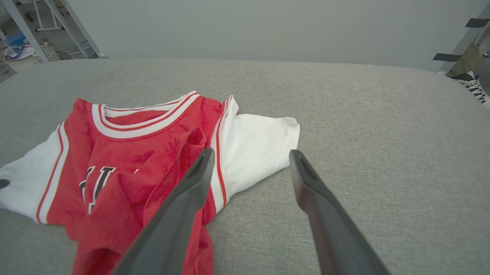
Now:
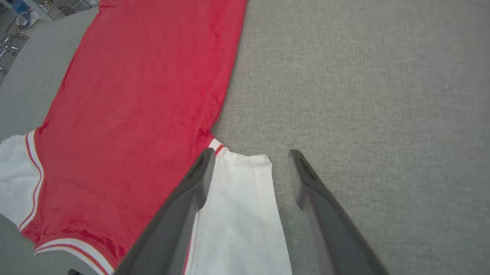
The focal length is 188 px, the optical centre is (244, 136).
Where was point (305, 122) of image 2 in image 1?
[329, 182]
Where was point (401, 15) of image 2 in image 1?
[386, 110]
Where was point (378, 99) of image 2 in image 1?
[385, 169]
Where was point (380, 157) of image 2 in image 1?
[398, 218]
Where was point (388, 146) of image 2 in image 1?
[402, 209]
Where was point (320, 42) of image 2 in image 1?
[331, 120]
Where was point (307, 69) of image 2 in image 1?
[324, 139]
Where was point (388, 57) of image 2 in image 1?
[384, 138]
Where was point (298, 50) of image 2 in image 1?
[314, 123]
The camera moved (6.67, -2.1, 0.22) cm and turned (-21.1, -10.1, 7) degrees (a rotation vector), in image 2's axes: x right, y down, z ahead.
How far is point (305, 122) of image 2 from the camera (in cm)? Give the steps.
Match in image 1: (329, 182)
Lens distortion: small
Without the rotation = (329, 182) rotated by (21.1, 10.1, -7) degrees = (373, 99)
Shift in x = 373 - 305 = 68 px
Pixels from centre = 373 - 244 = 129 px
Depth = (focal length × move right - pixels from centre × move ahead) / shift = (188 × 6.67 - 129 × 0.22) / 68 = (1253.96 - 28.38) / 68 = 1225.58 / 68 = 18.0 cm
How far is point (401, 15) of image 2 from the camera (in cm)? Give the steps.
Match in image 1: (386, 110)
Lens distortion: too large to triangulate
Estimated depth ≈ 18.6 cm
